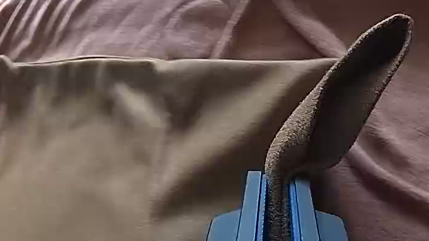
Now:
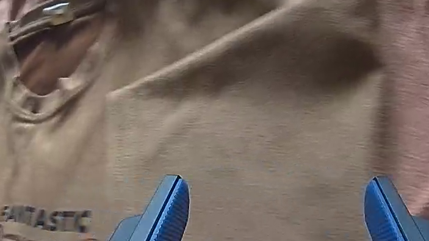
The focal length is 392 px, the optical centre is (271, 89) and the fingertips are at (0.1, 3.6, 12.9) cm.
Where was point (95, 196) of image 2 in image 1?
out of view
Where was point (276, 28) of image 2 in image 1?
[109, 111]
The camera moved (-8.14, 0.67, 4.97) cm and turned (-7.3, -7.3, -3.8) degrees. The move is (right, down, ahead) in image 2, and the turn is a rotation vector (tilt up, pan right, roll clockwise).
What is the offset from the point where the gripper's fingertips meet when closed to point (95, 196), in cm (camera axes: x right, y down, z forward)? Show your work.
Same point in image 1: out of view, so can't triangulate
Depth by eye ~ 19.8 cm
Right of the camera ~ -9.9 cm
Down from the camera ~ 6.0 cm
Offset = (right, down, depth) - fingertips = (-9.9, 6.0, 19.8) - (0.1, 3.6, 12.9) = (-10.0, 2.4, 6.9) cm
Is that point where the fingertips would close? no
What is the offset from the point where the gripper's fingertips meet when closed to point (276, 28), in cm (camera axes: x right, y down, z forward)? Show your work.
Same point in image 1: (109, 111)
Lens distortion: too large to triangulate
Depth by eye ~ 19.2 cm
Right of the camera = (x - centre x) * depth / focal length = (276 - 271) * 19.2 / 392 = 0.2 cm
Down from the camera = (y - centre y) * depth / focal length = (28 - 89) * 19.2 / 392 = -3.0 cm
Offset = (right, down, depth) - fingertips = (0.2, -3.0, 19.2) - (0.1, 3.6, 12.9) = (0.1, -6.6, 6.3) cm
Is that point where the fingertips would close? no
